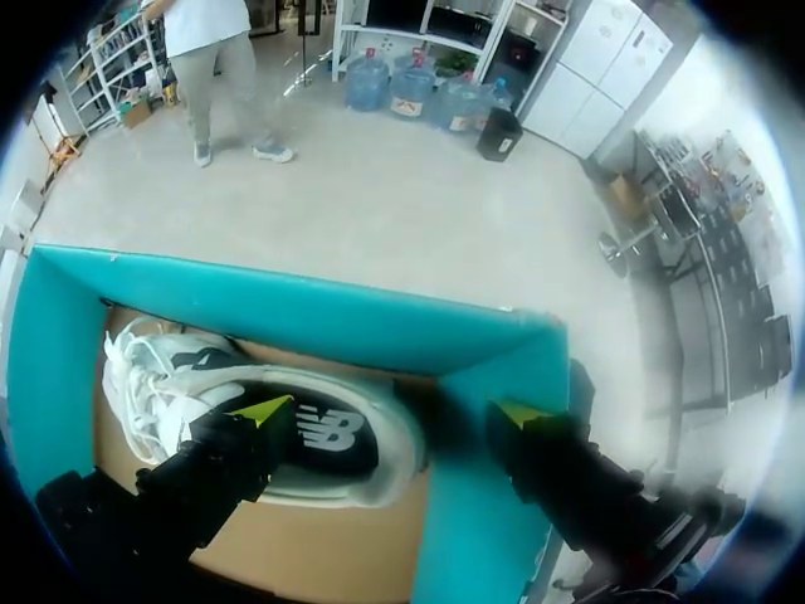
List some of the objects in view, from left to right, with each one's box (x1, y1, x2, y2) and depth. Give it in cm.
- white sneaker: [253, 140, 296, 164]; 119.9 cm
- blue water jug: [390, 55, 435, 120]; 130.2 cm
- blue water jug: [434, 73, 482, 133]; 135.7 cm
- blue water jug: [475, 78, 513, 131]; 130.8 cm
- black trash bin: [477, 107, 523, 162]; 130.7 cm

